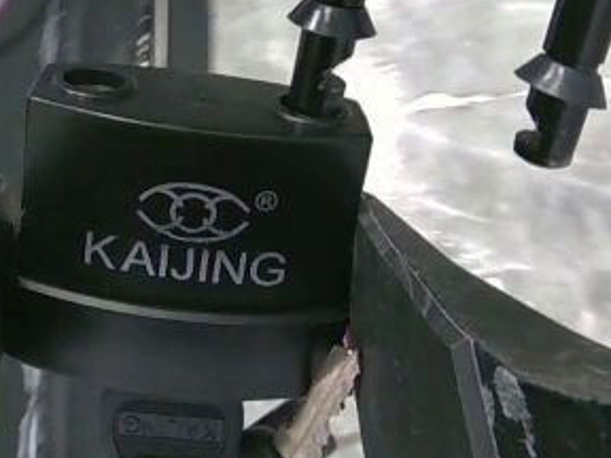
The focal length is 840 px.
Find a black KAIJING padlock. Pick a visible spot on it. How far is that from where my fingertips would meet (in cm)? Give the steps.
Where the fingertips would meet: pixel (176, 213), depth ≈ 14.9 cm
Black KAIJING padlock: pixel (187, 208), depth ≈ 12.8 cm
Ahead = object depth - fingertip depth = 12.8 - 14.9 = -2.1 cm
Right of the fingertips ≈ 0.2 cm
Down from the fingertips ≈ -0.3 cm
Straight-line distance = √(ahead² + right² + down²) = √((-2.1)² + 0.2² + (-0.3)²) = 2.1 cm
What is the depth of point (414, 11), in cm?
40.5
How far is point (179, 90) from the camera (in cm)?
13.7
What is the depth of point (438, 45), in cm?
39.4
